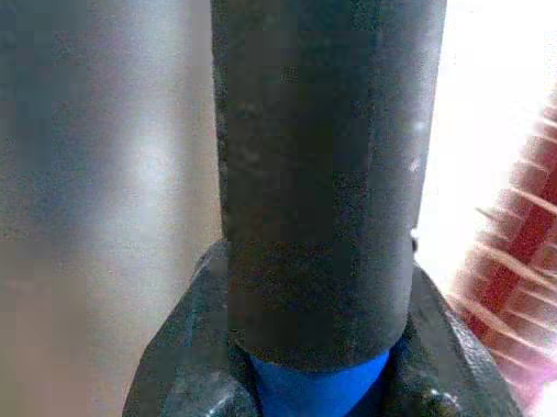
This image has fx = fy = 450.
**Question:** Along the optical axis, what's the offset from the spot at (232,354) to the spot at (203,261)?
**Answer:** 2.0 centimetres.

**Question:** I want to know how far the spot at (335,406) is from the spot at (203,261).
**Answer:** 3.4 centimetres.

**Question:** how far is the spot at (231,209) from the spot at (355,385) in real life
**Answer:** 3.0 centimetres.

